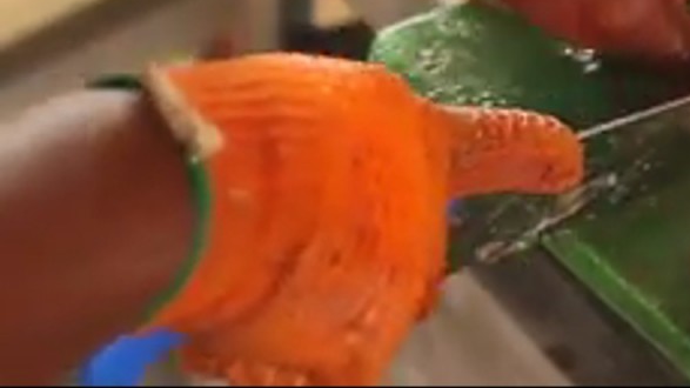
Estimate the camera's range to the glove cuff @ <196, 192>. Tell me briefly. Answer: The glove cuff @ <196, 192> has a depth from the camera of 46 in.
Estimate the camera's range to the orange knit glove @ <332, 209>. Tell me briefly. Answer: The orange knit glove @ <332, 209> has a depth from the camera of 46 in.
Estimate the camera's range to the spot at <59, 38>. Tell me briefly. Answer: The spot at <59, 38> has a depth from the camera of 67 in.
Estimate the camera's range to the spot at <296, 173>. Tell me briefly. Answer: The spot at <296, 173> has a depth from the camera of 46 in.
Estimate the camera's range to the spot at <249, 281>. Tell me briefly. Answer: The spot at <249, 281> has a depth from the camera of 45 in.
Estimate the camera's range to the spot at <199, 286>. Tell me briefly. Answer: The spot at <199, 286> has a depth from the camera of 45 in.
